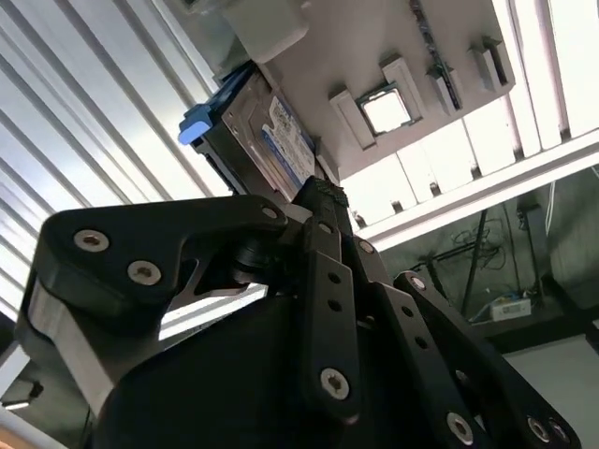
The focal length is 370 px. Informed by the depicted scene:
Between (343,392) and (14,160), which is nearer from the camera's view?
(343,392)

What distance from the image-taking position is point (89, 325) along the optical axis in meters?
0.07

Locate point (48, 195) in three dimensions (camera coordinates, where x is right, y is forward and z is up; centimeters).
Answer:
(-25.8, 38.0, 2.8)

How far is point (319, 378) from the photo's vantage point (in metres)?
0.06

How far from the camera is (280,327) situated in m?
0.08

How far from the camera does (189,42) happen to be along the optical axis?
0.980ft

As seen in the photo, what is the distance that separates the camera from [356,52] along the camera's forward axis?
11.44 inches

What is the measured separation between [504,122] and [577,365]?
1.47 metres

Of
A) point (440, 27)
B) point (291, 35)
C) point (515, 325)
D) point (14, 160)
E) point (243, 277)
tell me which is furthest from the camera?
point (515, 325)

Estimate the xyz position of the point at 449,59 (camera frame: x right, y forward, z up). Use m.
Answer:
(0.120, 0.291, 0.129)

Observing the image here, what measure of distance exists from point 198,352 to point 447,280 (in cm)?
152.9

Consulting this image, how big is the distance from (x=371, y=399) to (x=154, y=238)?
56 mm

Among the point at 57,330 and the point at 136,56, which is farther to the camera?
the point at 136,56

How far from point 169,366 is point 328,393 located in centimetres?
2.7

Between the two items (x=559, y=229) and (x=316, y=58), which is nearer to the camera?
(x=316, y=58)

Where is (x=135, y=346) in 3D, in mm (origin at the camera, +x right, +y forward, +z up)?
(-31, 69, -23)

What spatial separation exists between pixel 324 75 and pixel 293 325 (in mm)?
262

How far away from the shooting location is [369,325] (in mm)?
95

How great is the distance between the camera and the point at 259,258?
0.11m

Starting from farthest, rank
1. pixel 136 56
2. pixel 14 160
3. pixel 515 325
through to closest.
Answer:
pixel 515 325
pixel 14 160
pixel 136 56

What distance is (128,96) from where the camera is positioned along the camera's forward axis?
324 millimetres

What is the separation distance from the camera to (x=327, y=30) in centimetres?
28.3

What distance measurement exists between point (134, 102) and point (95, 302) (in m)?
0.31
